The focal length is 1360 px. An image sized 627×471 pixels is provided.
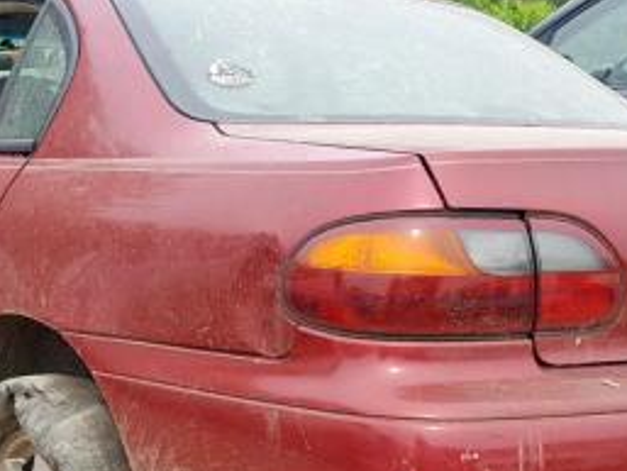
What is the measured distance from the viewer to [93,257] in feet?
8.93

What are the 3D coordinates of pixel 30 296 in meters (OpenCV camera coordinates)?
(-0.60, 0.13, 2.87)

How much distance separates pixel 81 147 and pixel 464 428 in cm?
115

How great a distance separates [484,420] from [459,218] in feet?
1.13

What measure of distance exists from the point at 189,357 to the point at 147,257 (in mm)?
228

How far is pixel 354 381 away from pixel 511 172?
0.45 meters

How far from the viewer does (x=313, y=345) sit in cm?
230

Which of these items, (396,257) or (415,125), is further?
(415,125)

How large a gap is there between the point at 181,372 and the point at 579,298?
730 mm

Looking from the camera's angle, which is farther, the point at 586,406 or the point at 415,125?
the point at 415,125

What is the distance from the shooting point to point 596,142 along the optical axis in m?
2.61

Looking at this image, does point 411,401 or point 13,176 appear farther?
point 13,176

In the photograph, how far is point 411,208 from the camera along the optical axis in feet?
7.46

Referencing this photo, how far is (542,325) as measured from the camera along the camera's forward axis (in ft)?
7.62

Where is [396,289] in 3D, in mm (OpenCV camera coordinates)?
(138, 90, 2257)

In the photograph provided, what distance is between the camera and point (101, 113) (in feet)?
9.52

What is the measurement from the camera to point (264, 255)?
2368 millimetres

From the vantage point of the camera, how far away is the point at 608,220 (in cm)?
238

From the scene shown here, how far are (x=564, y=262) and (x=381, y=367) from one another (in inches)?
14.7

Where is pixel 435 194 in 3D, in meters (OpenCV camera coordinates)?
(0.20, -0.07, 2.28)

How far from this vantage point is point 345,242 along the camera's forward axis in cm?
229
